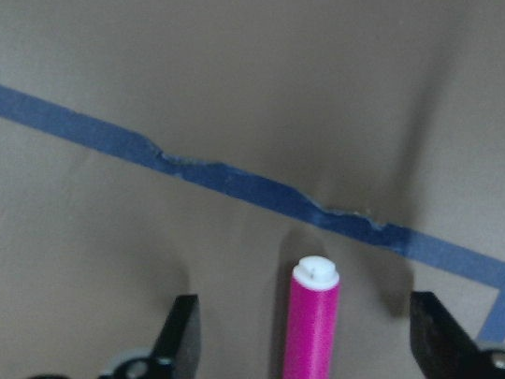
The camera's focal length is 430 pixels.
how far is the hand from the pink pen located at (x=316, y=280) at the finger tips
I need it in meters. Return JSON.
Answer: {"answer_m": 0.030}
